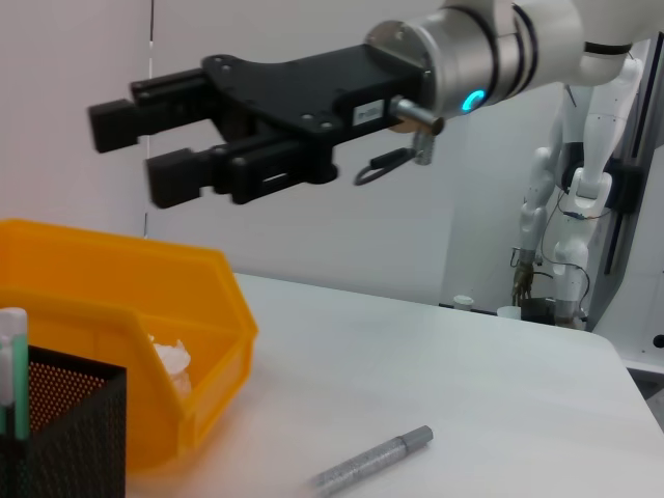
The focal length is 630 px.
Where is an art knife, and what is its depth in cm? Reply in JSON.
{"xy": [374, 462], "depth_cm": 42.9}
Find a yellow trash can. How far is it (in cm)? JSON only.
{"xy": [125, 310], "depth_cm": 36.2}
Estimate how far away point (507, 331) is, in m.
0.723
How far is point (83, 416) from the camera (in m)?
0.281
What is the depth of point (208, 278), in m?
0.486
